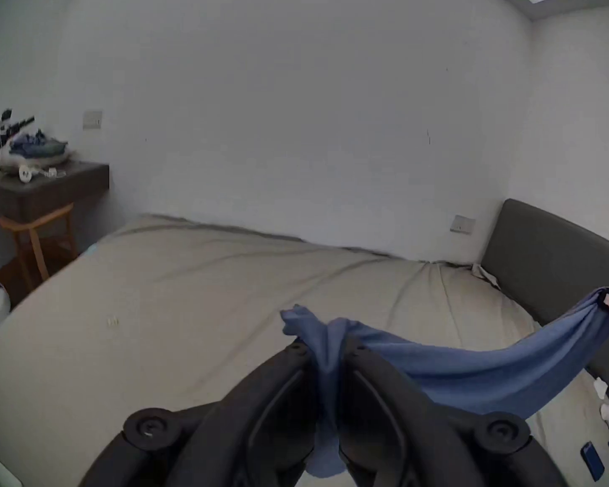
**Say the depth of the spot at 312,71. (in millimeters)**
856 mm

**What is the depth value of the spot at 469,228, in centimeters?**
116.2 cm

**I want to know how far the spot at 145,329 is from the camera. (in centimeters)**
47.2 cm

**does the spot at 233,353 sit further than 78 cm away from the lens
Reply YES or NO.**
NO

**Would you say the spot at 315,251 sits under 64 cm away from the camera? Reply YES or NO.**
NO

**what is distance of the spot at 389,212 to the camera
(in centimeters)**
112.7 cm

